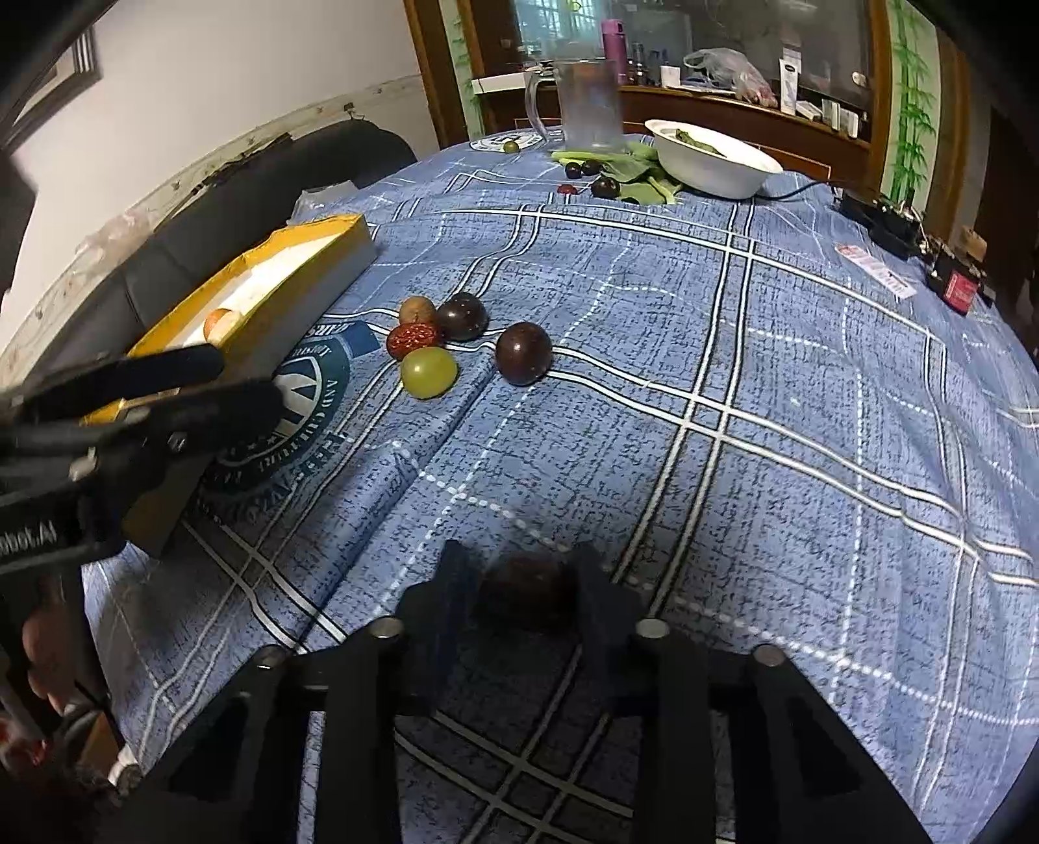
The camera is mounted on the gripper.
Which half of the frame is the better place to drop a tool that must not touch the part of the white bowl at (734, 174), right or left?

left

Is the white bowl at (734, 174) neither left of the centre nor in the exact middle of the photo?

yes

